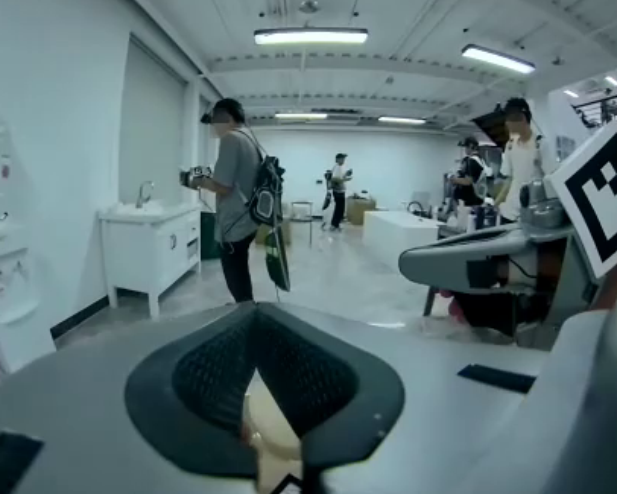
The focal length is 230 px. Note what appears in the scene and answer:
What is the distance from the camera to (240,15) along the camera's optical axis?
5.395 feet

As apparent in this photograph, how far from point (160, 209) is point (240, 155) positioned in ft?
3.583

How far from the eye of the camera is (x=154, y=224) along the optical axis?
1.447 meters

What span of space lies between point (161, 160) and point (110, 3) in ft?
6.047

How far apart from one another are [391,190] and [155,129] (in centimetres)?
487.9

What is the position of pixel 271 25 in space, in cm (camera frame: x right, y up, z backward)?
(-30.1, 256.7, -188.7)

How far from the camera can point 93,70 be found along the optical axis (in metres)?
0.879

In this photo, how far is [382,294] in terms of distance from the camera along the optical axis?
8.286 ft

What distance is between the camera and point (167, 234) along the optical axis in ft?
5.545

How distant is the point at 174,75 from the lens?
86.39 inches

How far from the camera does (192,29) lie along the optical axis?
171.3 cm

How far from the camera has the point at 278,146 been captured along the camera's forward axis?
183.90 inches

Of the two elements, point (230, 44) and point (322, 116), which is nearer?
point (230, 44)

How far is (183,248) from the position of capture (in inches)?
79.57

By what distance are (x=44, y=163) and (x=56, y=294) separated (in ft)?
2.901

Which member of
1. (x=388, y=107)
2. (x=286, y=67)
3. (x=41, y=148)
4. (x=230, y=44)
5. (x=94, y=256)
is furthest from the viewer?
(x=388, y=107)

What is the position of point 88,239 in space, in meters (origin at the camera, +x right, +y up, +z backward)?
(-1.615, -0.034, -1.251)

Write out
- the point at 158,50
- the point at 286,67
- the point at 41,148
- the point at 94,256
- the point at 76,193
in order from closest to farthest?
the point at 41,148 → the point at 76,193 → the point at 94,256 → the point at 158,50 → the point at 286,67

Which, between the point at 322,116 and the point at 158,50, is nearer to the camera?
the point at 158,50

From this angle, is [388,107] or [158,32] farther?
[388,107]

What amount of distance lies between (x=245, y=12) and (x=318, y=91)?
103.53 inches

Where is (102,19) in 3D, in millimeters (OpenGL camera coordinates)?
(-1518, 1707, -732)

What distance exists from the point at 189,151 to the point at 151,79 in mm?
1253
